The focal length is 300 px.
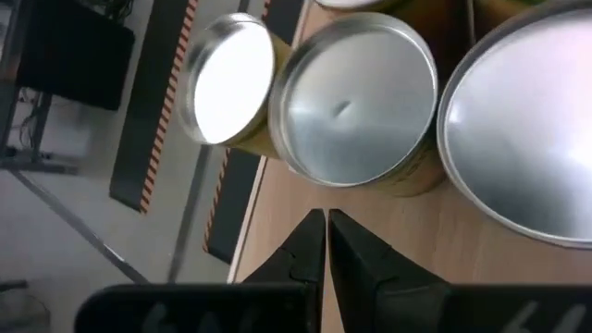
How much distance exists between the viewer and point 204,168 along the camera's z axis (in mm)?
1561

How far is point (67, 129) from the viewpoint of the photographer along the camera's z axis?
2.356m

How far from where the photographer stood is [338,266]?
8.5 cm

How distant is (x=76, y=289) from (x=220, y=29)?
2.632 meters

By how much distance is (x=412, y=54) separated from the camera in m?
0.099

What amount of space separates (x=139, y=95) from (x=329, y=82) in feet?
6.954

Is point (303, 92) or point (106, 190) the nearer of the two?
point (303, 92)

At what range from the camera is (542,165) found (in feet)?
0.265

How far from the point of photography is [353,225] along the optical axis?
0.090m

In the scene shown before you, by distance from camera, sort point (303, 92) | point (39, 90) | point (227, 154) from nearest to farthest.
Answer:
point (303, 92), point (227, 154), point (39, 90)

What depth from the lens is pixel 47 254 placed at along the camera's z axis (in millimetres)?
2359

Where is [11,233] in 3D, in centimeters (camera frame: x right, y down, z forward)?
(-265.5, 59.3, 274.5)

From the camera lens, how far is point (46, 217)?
242.3cm

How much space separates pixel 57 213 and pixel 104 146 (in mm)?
779

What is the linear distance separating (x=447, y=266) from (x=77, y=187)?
269.7 cm

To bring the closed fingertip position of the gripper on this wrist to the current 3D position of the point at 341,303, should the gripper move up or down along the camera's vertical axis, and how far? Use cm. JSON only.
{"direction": "down", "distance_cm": 1.8}

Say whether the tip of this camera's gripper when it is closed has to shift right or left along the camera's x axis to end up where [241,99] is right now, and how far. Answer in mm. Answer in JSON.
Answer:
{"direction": "left", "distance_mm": 36}

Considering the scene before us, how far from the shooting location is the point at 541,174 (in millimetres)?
80

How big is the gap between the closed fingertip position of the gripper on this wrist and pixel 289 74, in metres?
0.061

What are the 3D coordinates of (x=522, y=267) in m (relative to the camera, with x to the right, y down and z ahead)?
(0.118, 0.052, 0.156)

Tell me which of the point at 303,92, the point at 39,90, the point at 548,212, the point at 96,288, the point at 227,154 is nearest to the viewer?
the point at 548,212

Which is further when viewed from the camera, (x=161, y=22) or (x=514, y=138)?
(x=161, y=22)

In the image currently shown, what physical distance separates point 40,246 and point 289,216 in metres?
3.105

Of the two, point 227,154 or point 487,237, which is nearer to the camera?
point 487,237

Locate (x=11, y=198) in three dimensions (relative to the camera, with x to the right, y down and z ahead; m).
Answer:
(-2.721, 0.275, 2.812)

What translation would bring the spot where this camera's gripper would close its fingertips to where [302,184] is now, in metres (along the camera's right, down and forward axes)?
(-0.007, -0.007, 0.123)

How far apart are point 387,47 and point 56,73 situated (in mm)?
2292
